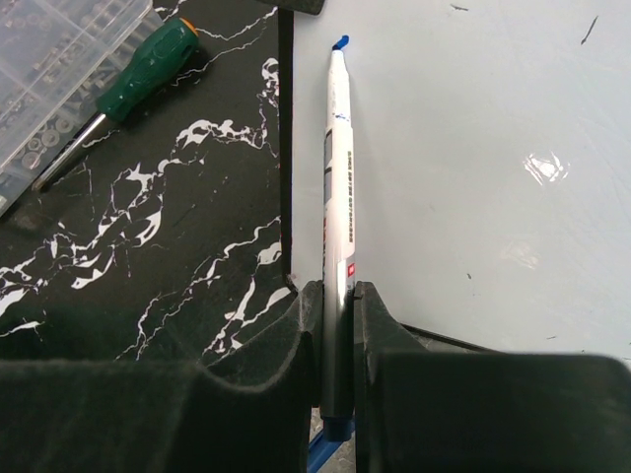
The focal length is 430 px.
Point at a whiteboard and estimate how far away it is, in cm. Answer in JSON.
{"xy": [569, 157], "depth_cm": 15.7}
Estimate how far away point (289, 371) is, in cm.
7.3
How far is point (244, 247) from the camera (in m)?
0.292
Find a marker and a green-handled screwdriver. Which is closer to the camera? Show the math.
Marker: pixel (339, 236), depth ≈ 13.2 cm
Green-handled screwdriver: pixel (166, 49), depth ≈ 29.5 cm
Depths: 13.2 < 29.5
Closer: marker
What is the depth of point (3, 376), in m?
0.033
